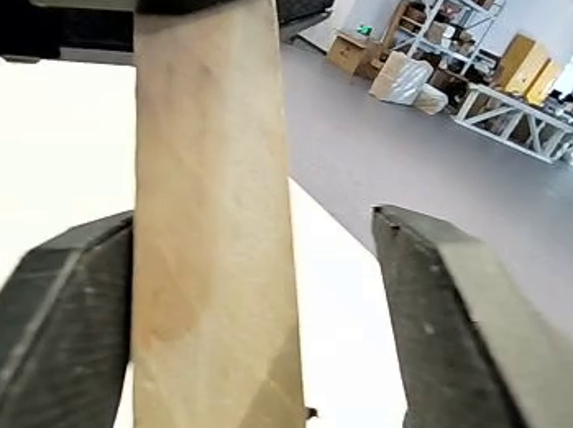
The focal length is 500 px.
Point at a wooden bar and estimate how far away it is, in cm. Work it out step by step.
Position in the image: (207, 140)
Endpoints: (135, 265), (293, 257)
Apparent span = sqrt((293 - 135)**2 + (265 - 257)**2) = 158 px
Actual span ~ 2.7 cm
Depth = focal length * actual span / apparent span = 500 * 2.7 / 158 = 8.5 cm
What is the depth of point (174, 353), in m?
0.08
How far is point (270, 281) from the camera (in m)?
0.08
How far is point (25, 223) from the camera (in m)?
0.34
